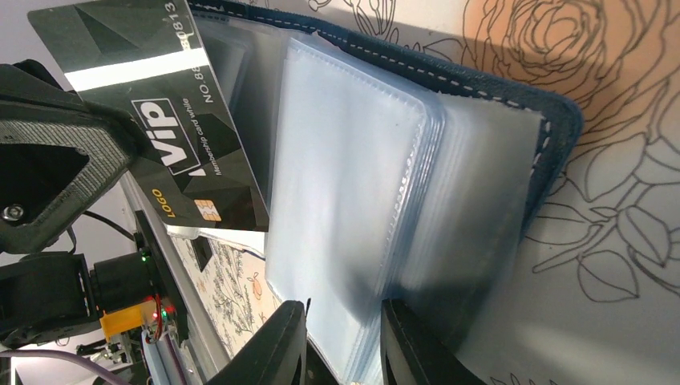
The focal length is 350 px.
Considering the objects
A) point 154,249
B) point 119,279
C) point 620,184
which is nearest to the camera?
point 620,184

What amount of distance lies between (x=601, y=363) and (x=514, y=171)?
0.125 feet

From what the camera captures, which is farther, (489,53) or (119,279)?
(119,279)

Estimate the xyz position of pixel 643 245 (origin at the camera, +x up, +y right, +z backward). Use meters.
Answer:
(-0.008, 0.047, -0.053)

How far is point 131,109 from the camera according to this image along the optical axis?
11.2cm

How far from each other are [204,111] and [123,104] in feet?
0.10

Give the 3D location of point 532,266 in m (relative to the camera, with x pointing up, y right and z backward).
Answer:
(-0.014, 0.038, -0.068)

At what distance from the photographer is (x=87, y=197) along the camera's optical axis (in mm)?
132

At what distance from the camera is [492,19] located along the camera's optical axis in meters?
0.06

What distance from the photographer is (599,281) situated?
0.06 meters

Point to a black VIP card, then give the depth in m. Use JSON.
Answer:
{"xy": [172, 128], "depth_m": 0.114}

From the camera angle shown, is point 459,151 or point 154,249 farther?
point 154,249

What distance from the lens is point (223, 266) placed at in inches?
9.23

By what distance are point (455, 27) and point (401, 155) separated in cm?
2.9

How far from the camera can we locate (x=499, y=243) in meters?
0.07

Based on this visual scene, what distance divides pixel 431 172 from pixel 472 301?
0.103ft

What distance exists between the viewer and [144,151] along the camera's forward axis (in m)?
0.12

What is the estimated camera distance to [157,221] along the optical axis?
17.60 inches
